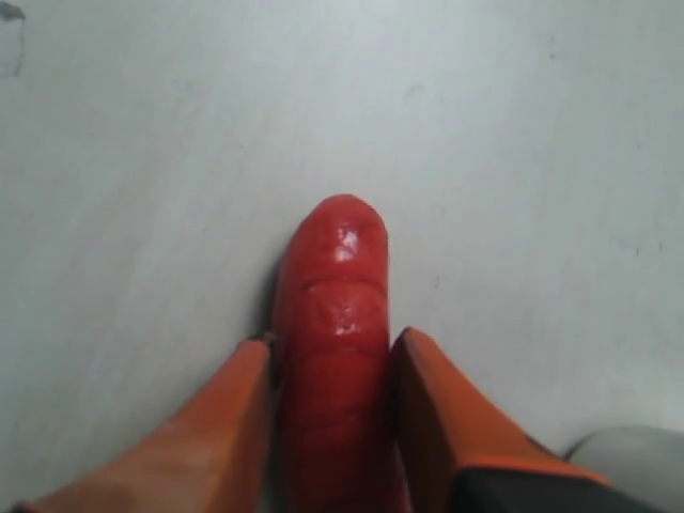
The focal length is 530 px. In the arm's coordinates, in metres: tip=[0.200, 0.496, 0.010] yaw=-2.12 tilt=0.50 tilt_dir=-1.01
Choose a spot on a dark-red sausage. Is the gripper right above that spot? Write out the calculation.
Dark-red sausage: pixel (330, 321)
Going straight down, the gripper lands at: (338, 372)
Gap right in the picture ≈ -0.006 m
Gap up in the picture ≈ 0.013 m
Picture right, in the arm's axes = (cos(yaw), sin(yaw)) = (cos(-2.12), sin(-2.12)) = (-0.522, -0.853)
Picture up, in the arm's axes = (-sin(yaw), cos(yaw)) = (0.853, -0.522)
Move = gap right × picture right + gap up × picture up = -0.006 × (-0.522, -0.853) + 0.013 × (0.853, -0.522) = (0.014, -0.002) m
Target = tip + move = (0.200, 0.496) + (0.014, -0.002) = (0.214, 0.494) m
Length of the move = √(0.014² + (-0.002)²) = 0.014 m
Lined up (within 0.02 m)? 0.014 < 0.02, so yes
